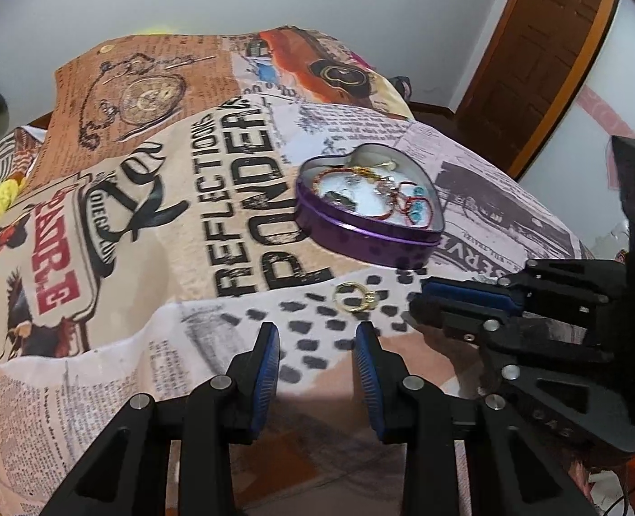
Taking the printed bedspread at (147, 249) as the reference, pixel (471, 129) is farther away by 1559 mm.
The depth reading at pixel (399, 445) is 96 mm.
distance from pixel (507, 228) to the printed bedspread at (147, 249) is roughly 282 mm
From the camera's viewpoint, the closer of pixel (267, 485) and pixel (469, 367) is pixel (267, 485).
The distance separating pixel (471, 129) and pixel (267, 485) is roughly 2273 mm.
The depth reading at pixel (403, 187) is 191 mm.
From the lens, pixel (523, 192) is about 246 mm away.
